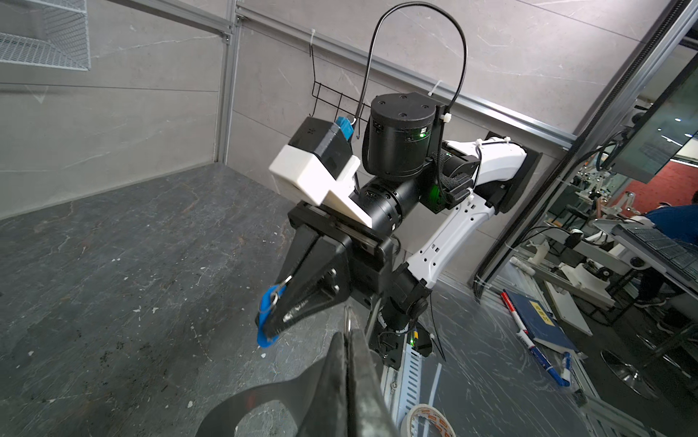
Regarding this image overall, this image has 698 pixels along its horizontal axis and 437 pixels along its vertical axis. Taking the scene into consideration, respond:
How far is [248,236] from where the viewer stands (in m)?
0.650

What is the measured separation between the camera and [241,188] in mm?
820

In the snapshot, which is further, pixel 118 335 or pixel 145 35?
pixel 145 35

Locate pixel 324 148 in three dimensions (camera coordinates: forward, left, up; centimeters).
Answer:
(14.2, 1.4, 3.2)

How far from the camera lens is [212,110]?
0.847 metres

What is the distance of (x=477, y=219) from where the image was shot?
46.9cm

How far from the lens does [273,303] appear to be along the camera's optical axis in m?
0.180

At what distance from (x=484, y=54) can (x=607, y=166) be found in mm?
352

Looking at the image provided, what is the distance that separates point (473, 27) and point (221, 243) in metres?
0.790

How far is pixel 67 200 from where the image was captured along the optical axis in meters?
0.544

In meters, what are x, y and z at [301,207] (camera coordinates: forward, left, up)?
(0.226, 0.044, 0.000)

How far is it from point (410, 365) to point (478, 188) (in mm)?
361

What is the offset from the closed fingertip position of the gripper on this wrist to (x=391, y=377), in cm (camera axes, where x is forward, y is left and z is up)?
(37.3, -8.3, -25.3)

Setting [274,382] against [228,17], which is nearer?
[274,382]

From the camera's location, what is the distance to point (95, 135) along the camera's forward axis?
0.568 meters

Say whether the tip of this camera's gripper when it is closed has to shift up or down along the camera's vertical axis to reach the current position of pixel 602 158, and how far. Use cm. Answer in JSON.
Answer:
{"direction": "up", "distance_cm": 13.9}

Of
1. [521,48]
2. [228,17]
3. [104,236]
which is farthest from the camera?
[228,17]

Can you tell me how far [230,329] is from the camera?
0.440 metres

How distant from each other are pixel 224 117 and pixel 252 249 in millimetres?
527

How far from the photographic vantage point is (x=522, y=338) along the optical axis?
666mm

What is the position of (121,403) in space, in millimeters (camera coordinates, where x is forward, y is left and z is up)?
(319, 296, -240)

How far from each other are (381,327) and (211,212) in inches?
20.61

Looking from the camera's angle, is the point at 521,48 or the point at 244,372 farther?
the point at 521,48

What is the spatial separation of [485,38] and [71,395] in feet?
3.146

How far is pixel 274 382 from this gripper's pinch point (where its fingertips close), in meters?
0.388

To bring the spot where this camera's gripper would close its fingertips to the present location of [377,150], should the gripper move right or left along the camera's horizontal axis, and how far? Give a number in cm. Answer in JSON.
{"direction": "right", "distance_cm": 2.7}

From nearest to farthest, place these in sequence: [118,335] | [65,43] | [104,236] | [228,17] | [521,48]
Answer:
1. [118,335]
2. [65,43]
3. [104,236]
4. [521,48]
5. [228,17]
